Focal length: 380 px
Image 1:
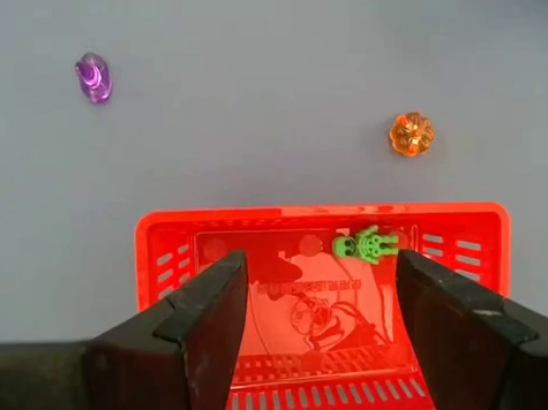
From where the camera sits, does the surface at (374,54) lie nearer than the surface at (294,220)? no
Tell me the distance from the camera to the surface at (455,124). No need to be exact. 0.21 m
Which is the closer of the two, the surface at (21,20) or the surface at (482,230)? the surface at (482,230)
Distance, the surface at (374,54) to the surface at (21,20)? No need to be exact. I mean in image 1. 0.18 m
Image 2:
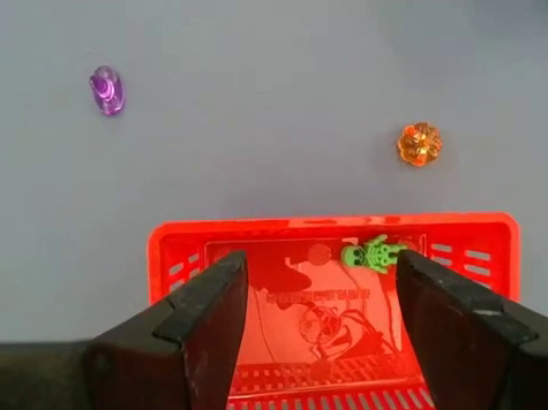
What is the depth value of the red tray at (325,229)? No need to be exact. 0.16 m
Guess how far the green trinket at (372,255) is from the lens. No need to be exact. 0.19 m
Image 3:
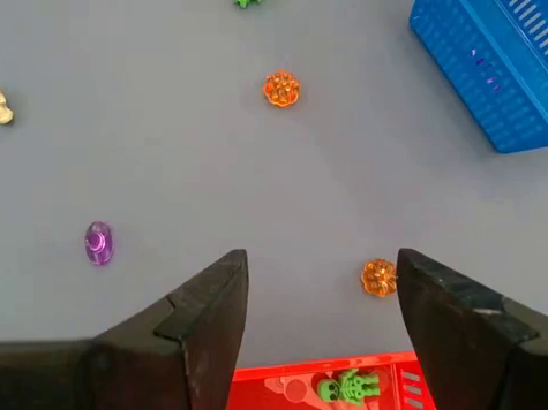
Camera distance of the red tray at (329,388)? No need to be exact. 0.21 m
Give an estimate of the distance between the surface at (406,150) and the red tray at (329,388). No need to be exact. 0.17 m
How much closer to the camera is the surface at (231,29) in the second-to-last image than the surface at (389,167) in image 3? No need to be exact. 0.06 m
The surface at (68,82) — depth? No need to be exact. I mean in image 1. 0.19 m
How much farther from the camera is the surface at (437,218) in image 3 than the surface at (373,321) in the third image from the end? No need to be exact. 0.05 m
